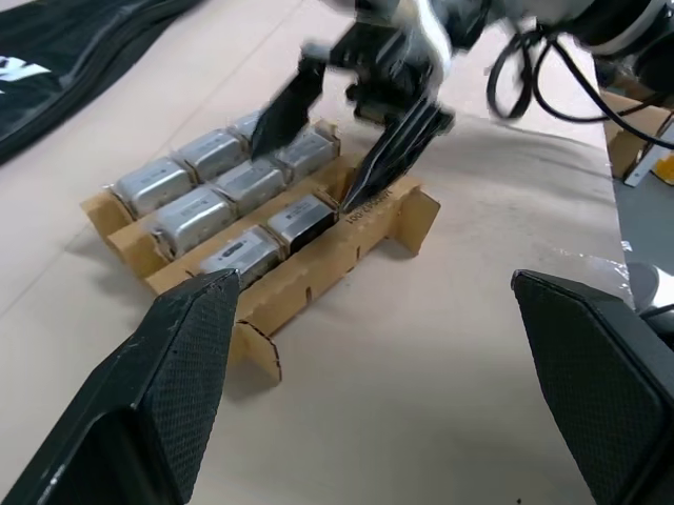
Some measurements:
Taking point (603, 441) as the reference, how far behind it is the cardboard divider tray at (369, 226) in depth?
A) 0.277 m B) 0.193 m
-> B
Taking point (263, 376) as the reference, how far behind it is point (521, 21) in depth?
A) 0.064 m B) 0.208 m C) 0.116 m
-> A
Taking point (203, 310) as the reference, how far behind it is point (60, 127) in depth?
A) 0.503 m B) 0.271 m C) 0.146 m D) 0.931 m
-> B
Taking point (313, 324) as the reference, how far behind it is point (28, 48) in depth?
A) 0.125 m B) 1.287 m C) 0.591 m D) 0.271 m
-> A
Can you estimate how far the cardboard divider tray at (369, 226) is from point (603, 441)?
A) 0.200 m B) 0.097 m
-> A
